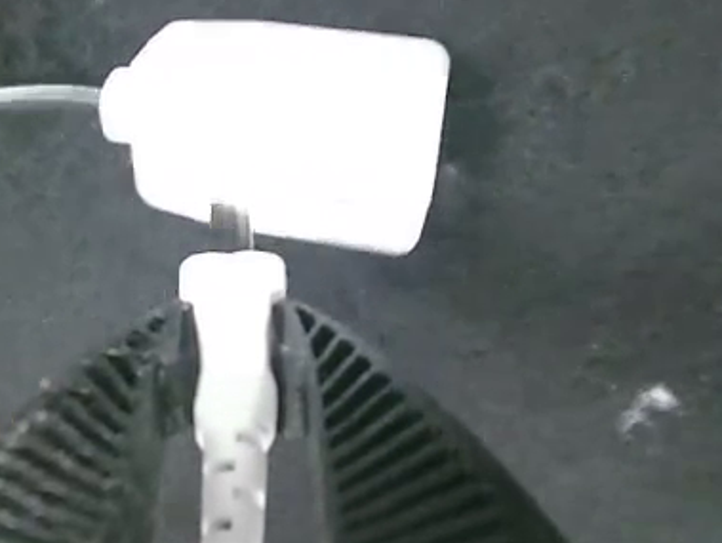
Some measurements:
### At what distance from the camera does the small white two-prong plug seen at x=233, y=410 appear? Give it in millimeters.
127 millimeters

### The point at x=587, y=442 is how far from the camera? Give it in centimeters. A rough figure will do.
19 centimeters

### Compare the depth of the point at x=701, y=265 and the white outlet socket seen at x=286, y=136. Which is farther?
the point at x=701, y=265

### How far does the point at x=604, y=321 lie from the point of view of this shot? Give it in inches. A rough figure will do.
7 inches

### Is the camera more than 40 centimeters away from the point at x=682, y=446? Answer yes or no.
no

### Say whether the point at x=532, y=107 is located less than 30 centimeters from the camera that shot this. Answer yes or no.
yes

